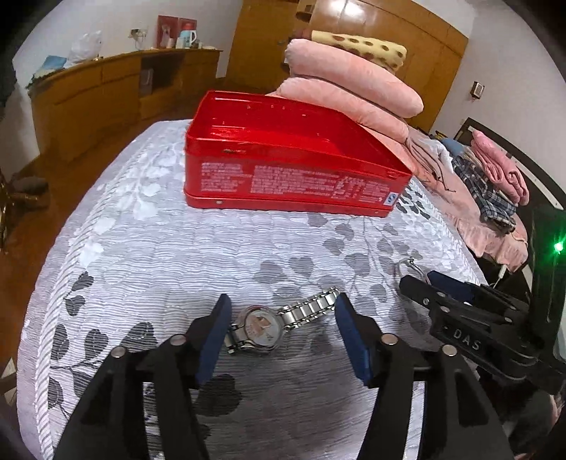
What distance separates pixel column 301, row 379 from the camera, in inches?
~4.5 in
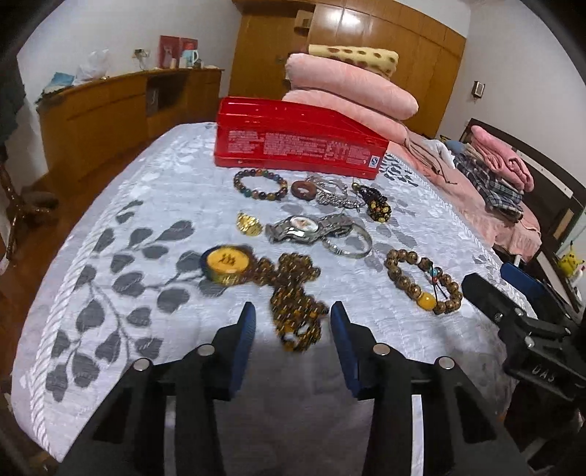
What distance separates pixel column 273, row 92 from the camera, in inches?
~122.3 in
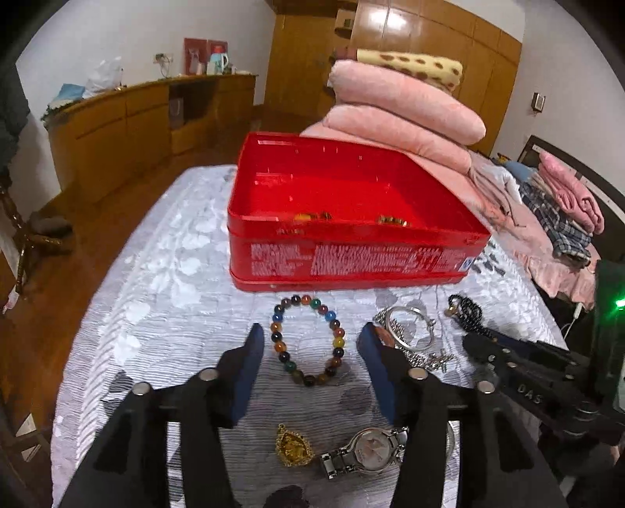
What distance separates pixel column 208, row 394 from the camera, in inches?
~2.5 in
